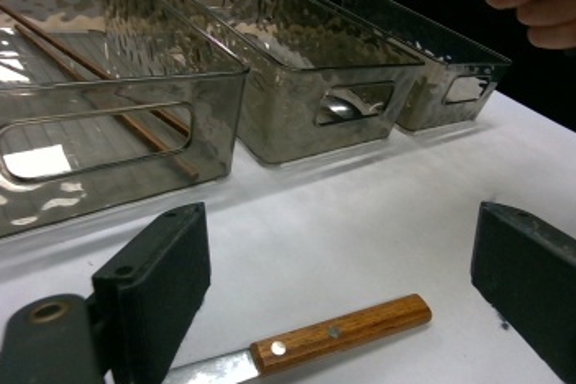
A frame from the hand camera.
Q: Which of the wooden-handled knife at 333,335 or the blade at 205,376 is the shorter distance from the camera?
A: blade
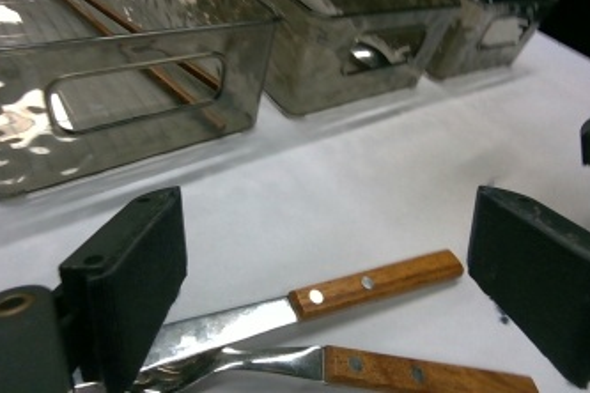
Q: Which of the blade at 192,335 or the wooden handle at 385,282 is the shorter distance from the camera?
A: blade
